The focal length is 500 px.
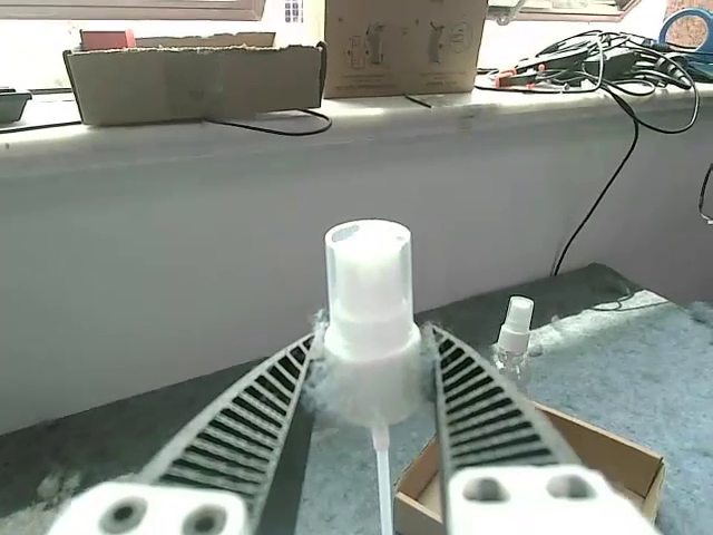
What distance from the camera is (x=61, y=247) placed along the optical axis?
1.359ft

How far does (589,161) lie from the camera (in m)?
0.67

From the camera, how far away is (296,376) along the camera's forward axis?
117 millimetres

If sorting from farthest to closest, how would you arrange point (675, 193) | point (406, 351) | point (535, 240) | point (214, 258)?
1. point (675, 193)
2. point (535, 240)
3. point (214, 258)
4. point (406, 351)

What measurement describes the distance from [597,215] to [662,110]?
159 mm

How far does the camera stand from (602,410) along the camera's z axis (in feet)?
1.62

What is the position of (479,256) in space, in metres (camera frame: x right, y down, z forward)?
(0.160, -0.012, 0.656)

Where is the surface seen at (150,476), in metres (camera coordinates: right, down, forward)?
(-0.035, 0.036, 0.085)

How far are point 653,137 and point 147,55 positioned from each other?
2.176 ft

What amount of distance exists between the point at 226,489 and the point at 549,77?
625 mm

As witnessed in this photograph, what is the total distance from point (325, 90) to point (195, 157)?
0.16m

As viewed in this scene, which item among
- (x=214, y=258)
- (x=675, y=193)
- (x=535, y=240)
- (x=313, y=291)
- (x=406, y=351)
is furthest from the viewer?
(x=675, y=193)

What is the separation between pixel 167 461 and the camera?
0.292 ft

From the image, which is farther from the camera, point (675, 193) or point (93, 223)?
point (675, 193)

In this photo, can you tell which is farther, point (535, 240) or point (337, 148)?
point (535, 240)

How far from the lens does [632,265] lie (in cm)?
82.0

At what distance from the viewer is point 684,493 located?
0.41 meters

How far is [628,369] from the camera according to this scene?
1.810ft

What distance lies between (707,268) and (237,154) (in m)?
0.92

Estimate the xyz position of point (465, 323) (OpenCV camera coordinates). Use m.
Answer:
(0.135, 0.072, 0.626)

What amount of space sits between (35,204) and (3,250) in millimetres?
44

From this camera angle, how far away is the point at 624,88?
1.943 feet

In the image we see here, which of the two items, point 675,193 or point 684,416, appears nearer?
point 684,416
